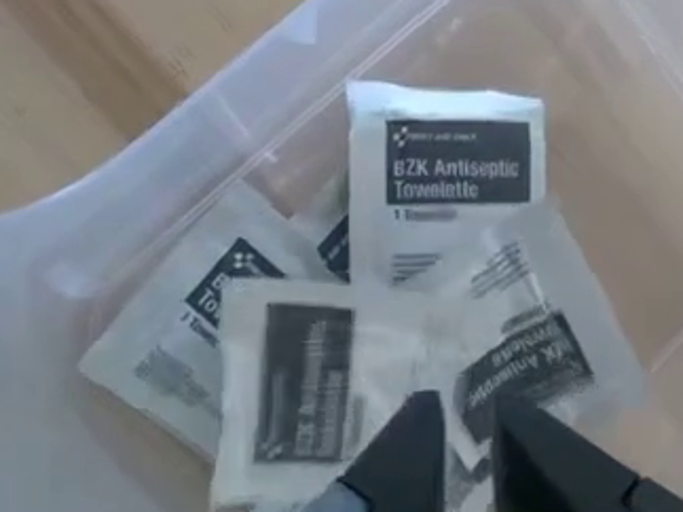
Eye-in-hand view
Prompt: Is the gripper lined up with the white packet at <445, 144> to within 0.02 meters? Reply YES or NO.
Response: NO.

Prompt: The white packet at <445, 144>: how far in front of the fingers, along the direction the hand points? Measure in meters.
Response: I'd say 0.075 meters.

